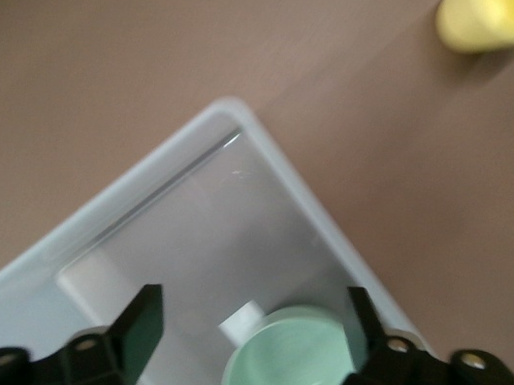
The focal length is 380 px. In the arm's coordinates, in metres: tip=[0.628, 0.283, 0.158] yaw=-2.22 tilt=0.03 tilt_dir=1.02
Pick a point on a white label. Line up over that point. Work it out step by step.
White label: pixel (241, 320)
Where the gripper would land: (272, 211)
Gap right in the picture ≈ -0.028 m
Gap up in the picture ≈ -0.098 m
Picture right, in the arm's axes = (cos(yaw), sin(yaw)) = (cos(-2.22), sin(-2.22)) = (-0.605, -0.797)
Picture up, in the arm's axes = (-sin(yaw), cos(yaw)) = (0.797, -0.605)
Move = gap right × picture right + gap up × picture up = -0.028 × (-0.605, -0.797) + (-0.098) × (0.797, -0.605) = (-0.061, 0.082) m
Target = tip + move = (0.628, 0.283) + (-0.061, 0.082) = (0.567, 0.365) m
Distance to move = √((-0.061)² + 0.082²) = 0.102 m
Lined up already (within 0.02 m)? 0.102 ≥ 0.02, so no
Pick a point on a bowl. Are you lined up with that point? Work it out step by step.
Bowl: pixel (289, 350)
Where the gripper would land: (272, 211)
Gap right in the picture ≈ 0.013 m
Gap up in the picture ≈ -0.125 m
Picture right, in the arm's axes = (cos(yaw), sin(yaw)) = (cos(-2.22), sin(-2.22)) = (-0.605, -0.797)
Picture up, in the arm's axes = (-sin(yaw), cos(yaw)) = (0.797, -0.605)
Move = gap right × picture right + gap up × picture up = 0.013 × (-0.605, -0.797) + (-0.125) × (0.797, -0.605) = (-0.107, 0.065) m
Target = tip + move = (0.628, 0.283) + (-0.107, 0.065) = (0.521, 0.348) m
Distance to move = √((-0.107)² + 0.065²) = 0.125 m
Lined up (within 0.02 m)? 0.125 ≥ 0.02, so no
